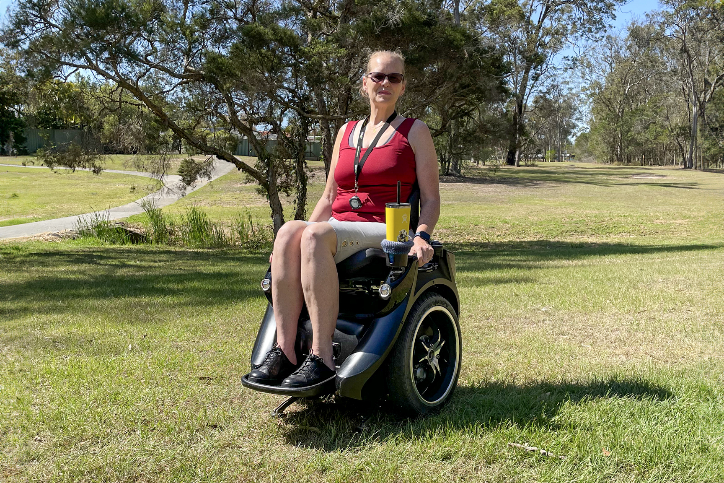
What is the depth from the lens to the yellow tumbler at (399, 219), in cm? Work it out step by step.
Edge pixels: (398, 203), (396, 241)
True span across the line of sight: about 18.6 cm
Apparent span = sqrt((398 - 396)^2 + (241 - 203)^2) = 38 px
Focal length: about 650 px
Distance from the camera = focal length * true span / apparent span = 650 * 18.6 / 38 = 318.2 cm
